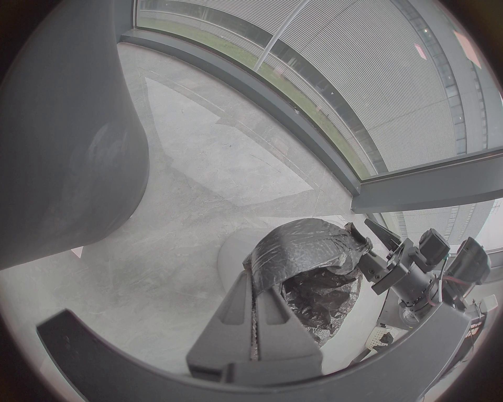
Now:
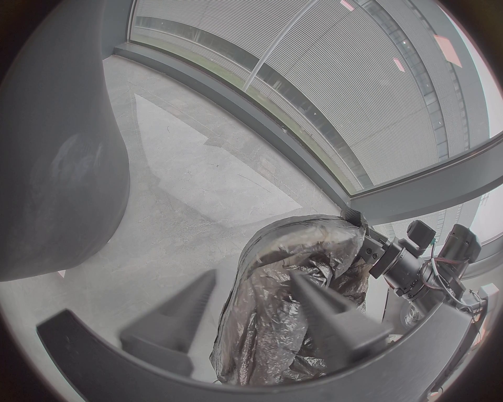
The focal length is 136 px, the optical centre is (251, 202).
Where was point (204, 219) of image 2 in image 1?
[217, 196]
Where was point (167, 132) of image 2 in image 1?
[181, 114]
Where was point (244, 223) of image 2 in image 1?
[254, 200]
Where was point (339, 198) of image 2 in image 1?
[349, 182]
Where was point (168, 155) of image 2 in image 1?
[183, 136]
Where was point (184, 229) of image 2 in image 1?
[199, 204]
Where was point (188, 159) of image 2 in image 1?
[203, 140]
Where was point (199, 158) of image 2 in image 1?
[213, 139]
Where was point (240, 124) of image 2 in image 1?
[252, 105]
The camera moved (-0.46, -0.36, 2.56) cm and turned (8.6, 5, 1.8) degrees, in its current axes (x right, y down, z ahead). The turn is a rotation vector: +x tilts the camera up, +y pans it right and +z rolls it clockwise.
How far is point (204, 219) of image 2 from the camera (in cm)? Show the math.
Match in image 1: (217, 196)
Lens distortion: small
Corrected for the turn = (217, 196) rotated by (-8.6, -5, -1.8) degrees = (204, 218)
Shift in y = 218 - 219 = -1 px, too small to triangulate
Depth: about 29.9 cm
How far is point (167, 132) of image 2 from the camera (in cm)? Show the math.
Match in image 1: (181, 114)
Lens distortion: too large to triangulate
Depth: about 29.0 cm
